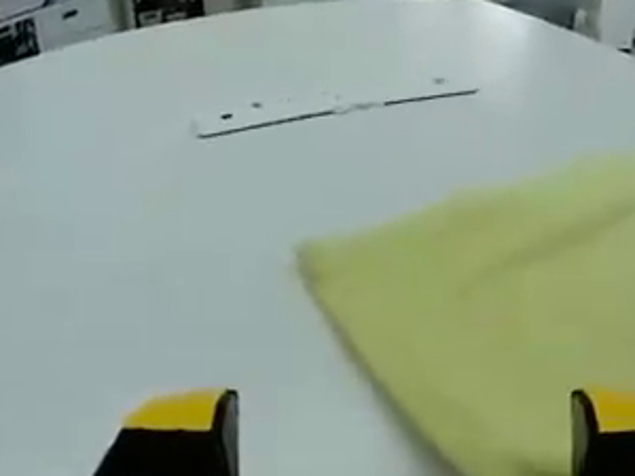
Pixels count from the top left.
I want to know how far the surface at (85, 434) is from the camera. In centimeters, please. Answer in JSON. Answer: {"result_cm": 17.0}
Measure the straight-line distance from the surface at (500, 77) to the surface at (506, 424). In centimeters, please. Answer in JSON. Answer: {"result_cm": 43.7}
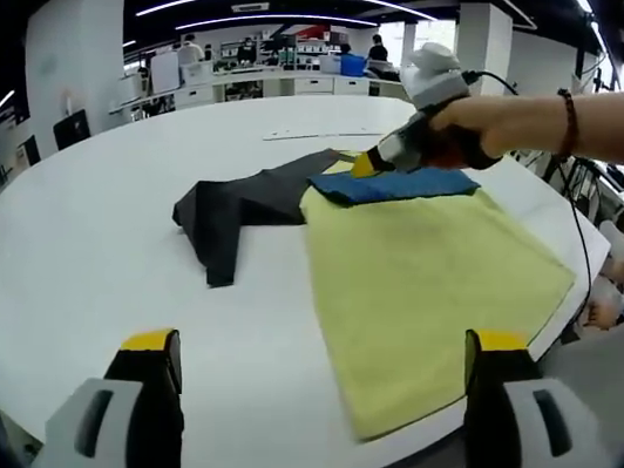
I want to know how far the surface at (436, 324) is from the camera. In centimeters, please. Answer in JSON. Answer: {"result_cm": 18.7}
Measure the straight-line distance from the surface at (273, 236) to the surface at (290, 52). In centimeters, please. Answer in JSON. Answer: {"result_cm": 580.8}
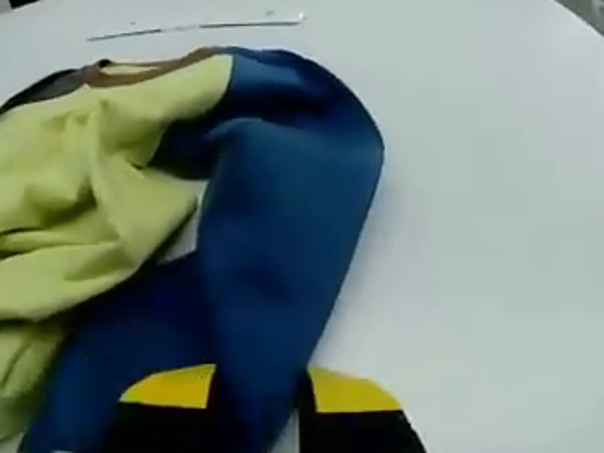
I want to know how far the surface at (528, 333) is from the camera. In centimeters, please. Answer in JSON. Answer: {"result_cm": 13.3}
Measure the straight-line distance from the surface at (58, 52) to the surface at (528, 333). In centimeters, please. Answer in JSON. Answer: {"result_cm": 56.4}
